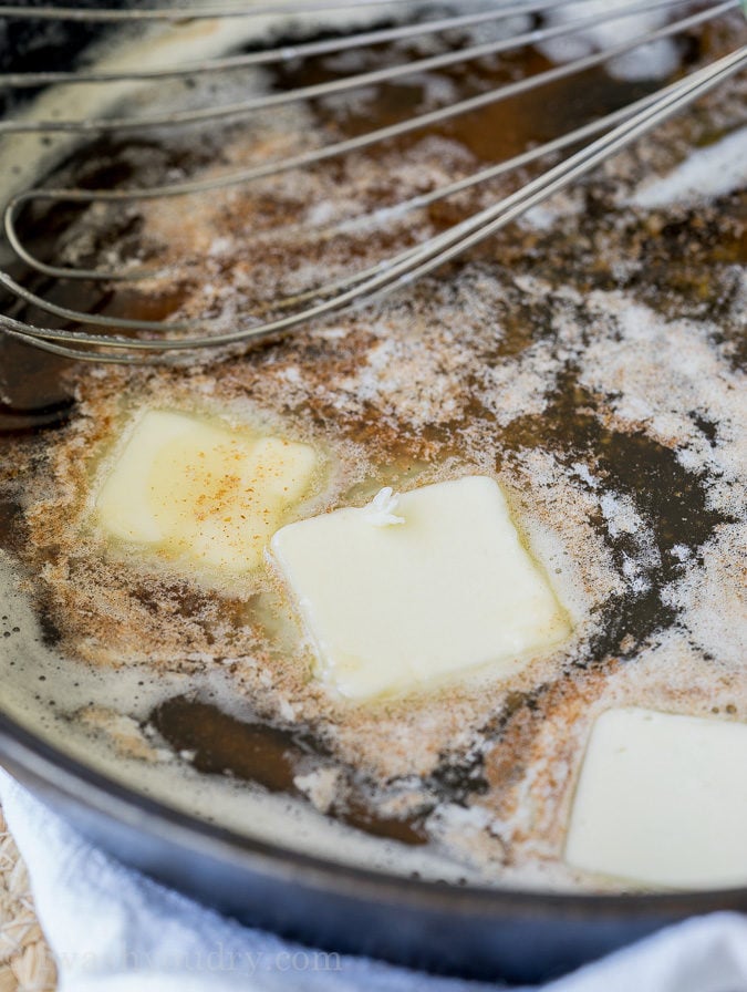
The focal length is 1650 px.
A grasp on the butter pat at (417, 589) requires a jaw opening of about 36mm.
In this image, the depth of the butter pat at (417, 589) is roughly 225mm.
